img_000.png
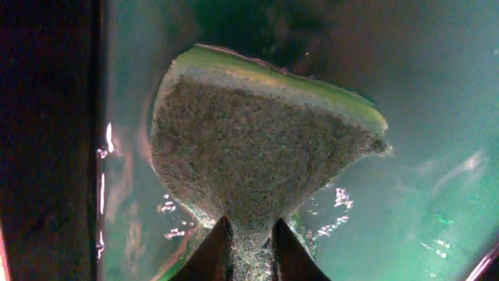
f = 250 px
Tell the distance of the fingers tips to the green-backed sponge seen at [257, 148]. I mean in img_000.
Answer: 0.039 meters.
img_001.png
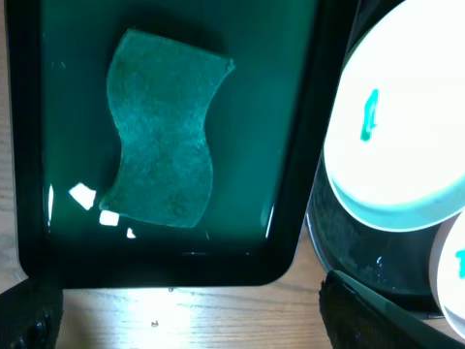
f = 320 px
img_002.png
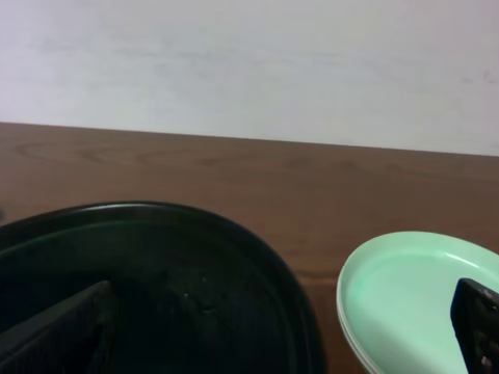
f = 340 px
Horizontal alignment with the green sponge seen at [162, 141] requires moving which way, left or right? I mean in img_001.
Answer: Left.
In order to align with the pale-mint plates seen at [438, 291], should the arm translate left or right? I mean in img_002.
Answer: Right.
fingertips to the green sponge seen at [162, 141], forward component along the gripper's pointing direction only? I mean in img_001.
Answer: 0.113 meters.
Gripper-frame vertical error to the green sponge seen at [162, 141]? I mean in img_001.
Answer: 0.006 meters up.
